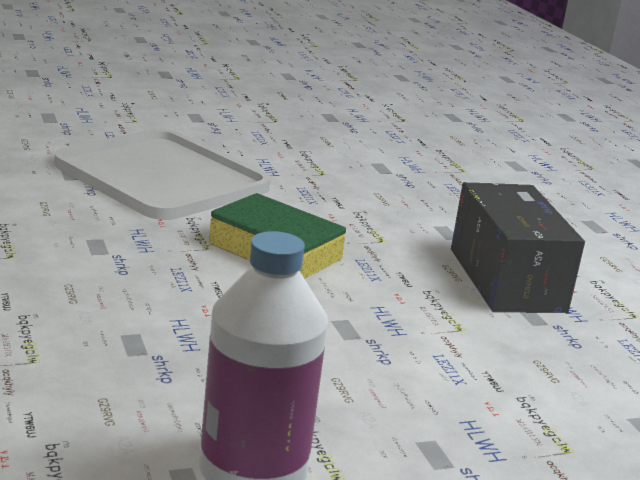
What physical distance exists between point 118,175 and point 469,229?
1.150 feet

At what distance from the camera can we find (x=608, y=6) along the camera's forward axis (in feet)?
9.566

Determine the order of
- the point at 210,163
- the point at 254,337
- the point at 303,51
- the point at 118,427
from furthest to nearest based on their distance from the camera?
the point at 303,51, the point at 210,163, the point at 118,427, the point at 254,337

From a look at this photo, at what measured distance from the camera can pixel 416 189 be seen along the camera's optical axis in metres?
1.154

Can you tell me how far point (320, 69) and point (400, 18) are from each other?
1.288ft

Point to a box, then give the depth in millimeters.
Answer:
(516, 248), 895 millimeters

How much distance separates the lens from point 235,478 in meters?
0.655

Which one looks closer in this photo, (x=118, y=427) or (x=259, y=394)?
(x=259, y=394)

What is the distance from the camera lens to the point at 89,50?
58.34 inches

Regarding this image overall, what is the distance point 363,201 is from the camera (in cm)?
110.7

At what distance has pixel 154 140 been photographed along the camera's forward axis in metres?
1.188

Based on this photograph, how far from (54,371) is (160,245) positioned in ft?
0.728

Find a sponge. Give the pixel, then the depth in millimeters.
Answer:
(276, 217), 965 millimeters

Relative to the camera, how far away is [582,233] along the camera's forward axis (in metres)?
1.097

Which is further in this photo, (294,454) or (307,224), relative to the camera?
(307,224)

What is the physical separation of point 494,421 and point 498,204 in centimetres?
24.6

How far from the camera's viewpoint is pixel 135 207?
102.1cm

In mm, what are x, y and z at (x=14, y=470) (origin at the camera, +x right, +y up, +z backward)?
(-181, -136, -659)

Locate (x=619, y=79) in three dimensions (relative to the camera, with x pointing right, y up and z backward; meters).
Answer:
(0.448, 0.240, -1.665)
